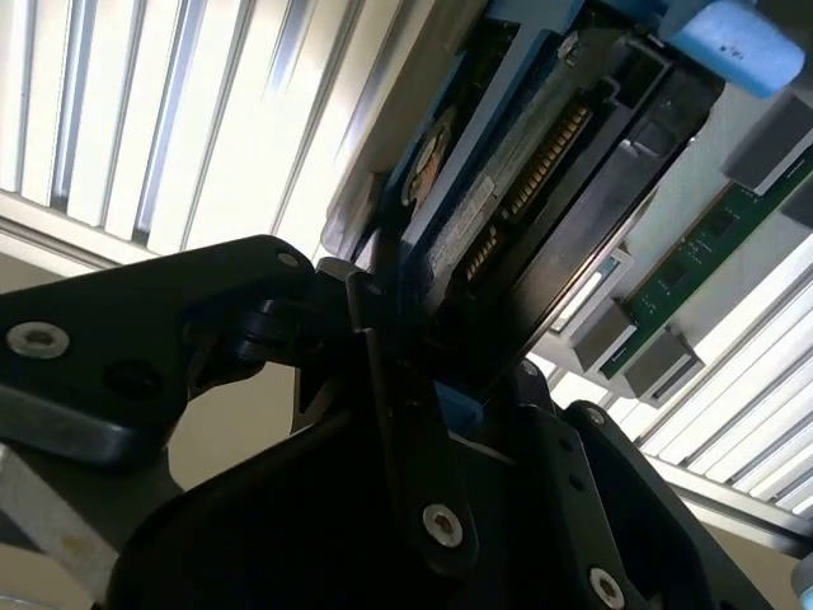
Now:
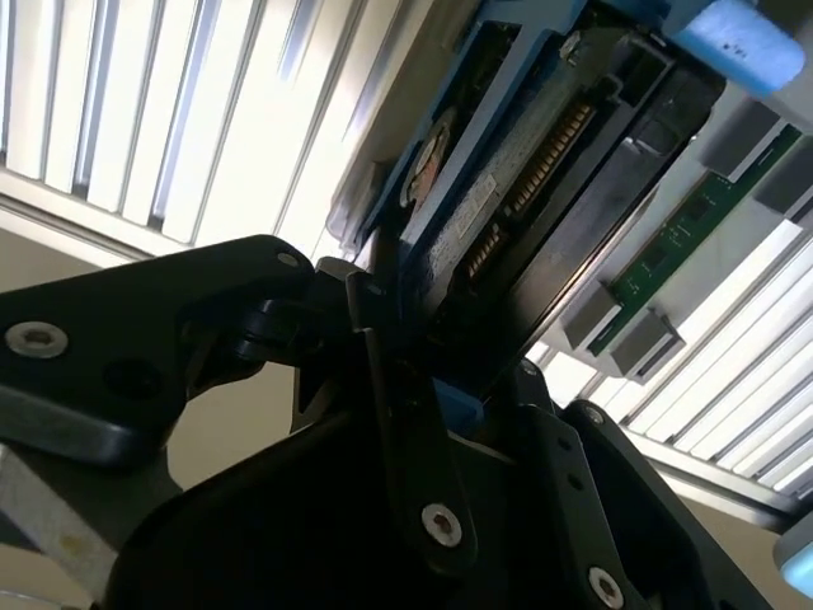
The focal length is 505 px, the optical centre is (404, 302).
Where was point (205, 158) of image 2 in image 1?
[191, 169]
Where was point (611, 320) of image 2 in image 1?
[625, 341]
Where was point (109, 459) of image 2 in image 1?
on the gripper
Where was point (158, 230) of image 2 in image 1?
[143, 245]
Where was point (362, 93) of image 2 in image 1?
[360, 99]
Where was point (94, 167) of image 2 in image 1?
[74, 179]
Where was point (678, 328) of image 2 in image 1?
[696, 347]
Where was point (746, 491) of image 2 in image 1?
[763, 514]
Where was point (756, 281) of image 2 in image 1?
[778, 298]
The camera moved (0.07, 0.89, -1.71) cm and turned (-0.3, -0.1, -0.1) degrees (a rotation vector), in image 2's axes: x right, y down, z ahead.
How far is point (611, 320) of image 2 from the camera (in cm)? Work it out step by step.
In image 1: (625, 341)
Lens distortion: small
Without the rotation = (625, 341) rotated by (0.3, 0.1, 0.1) degrees = (626, 339)
Shift in y = 339 - 320 = 19 px
Pixels from centre = 339 - 302 = 37 px
Depth = (focal length * move down - pixels from centre * move ahead) / shift = (505 * 0.89 - 37 * (-1.71)) / 19 = (449.45 - (-63.27)) / 19 = 512.72 / 19 = 27.0 cm
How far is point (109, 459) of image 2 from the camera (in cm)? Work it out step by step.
In image 1: it moves with the camera, so can't triangulate
Estimated depth ≈ 6.2 cm
